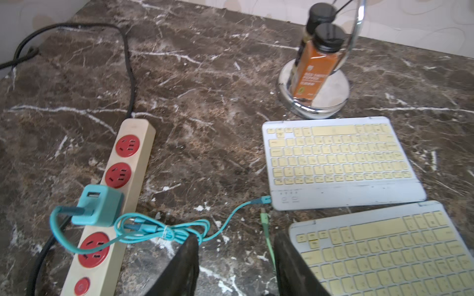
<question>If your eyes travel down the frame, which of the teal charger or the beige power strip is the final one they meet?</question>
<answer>the beige power strip</answer>
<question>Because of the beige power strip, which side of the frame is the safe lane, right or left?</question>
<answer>right</answer>
